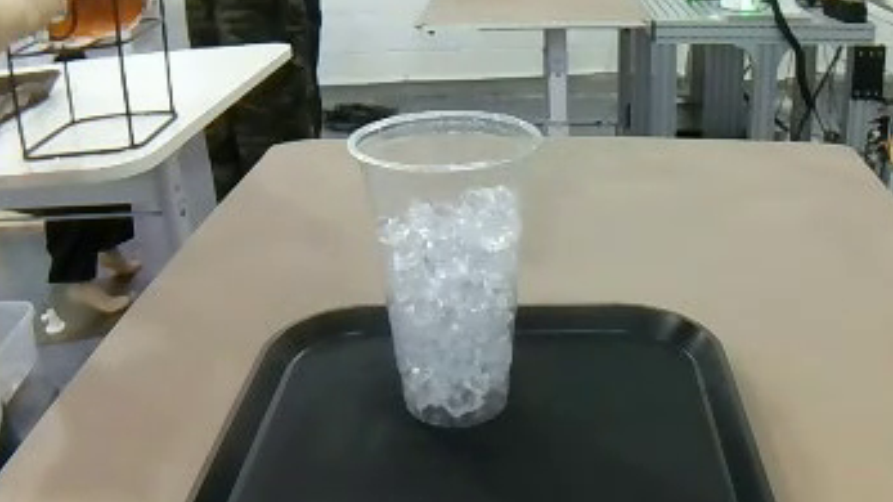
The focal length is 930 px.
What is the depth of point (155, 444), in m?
0.470
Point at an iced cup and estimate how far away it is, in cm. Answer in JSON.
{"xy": [446, 207], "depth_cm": 42.1}
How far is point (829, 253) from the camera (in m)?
0.666
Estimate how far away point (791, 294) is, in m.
0.608
